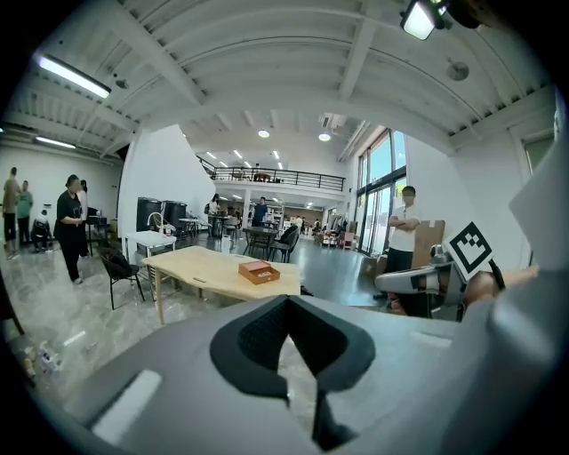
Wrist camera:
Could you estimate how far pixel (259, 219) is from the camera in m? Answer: 5.02 m.
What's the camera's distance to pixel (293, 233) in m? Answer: 2.30 m.
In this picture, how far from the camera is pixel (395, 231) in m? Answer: 1.49 m.
